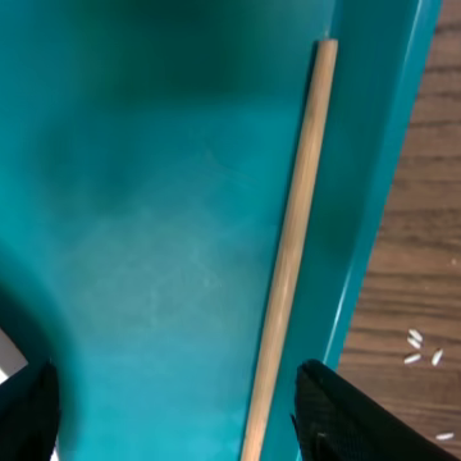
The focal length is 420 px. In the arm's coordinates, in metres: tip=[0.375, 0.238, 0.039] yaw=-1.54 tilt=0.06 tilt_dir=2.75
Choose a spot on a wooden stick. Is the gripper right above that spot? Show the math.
Wooden stick: pixel (297, 215)
Going straight down, the gripper lands at: (179, 282)
Gap right in the image ≈ 0.032 m
Gap up in the image ≈ 0.026 m
Image right, in the arm's axes = (cos(yaw), sin(yaw)) = (cos(-1.54), sin(-1.54)) = (0.031, -1.000)
Image up, in the arm's axes = (-sin(yaw), cos(yaw)) = (1.000, 0.031)
Move = gap right × image right + gap up × image up = 0.032 × (0.031, -1.000) + 0.026 × (1.000, 0.031) = (0.027, -0.031) m
New position = tip + move = (0.375, 0.238) + (0.027, -0.031) = (0.402, 0.207) m
Length of the move = √(0.027² + (-0.031)²) = 0.041 m
Lined up (within 0.02 m)? 0.041 ≥ 0.02, so no
